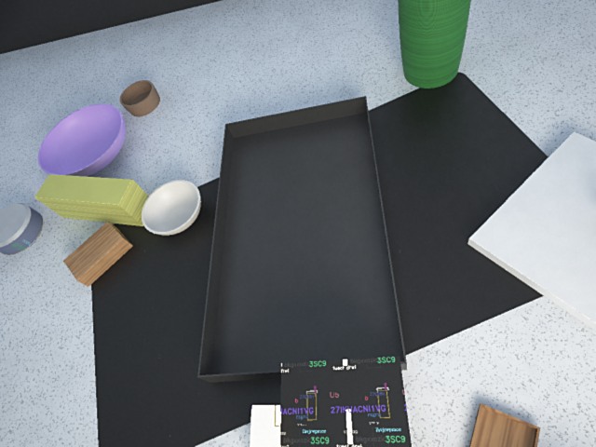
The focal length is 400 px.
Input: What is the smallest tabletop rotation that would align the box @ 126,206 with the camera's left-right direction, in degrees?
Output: 14
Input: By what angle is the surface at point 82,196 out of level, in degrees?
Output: 1
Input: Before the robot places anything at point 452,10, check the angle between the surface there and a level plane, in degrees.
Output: 90
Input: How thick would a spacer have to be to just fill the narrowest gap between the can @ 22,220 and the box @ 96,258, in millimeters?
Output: 110
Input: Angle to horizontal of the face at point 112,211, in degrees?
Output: 90
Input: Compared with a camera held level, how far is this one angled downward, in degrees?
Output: 56
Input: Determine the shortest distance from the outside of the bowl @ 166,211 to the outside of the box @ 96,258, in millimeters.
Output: 36
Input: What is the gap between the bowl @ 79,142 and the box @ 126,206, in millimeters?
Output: 11
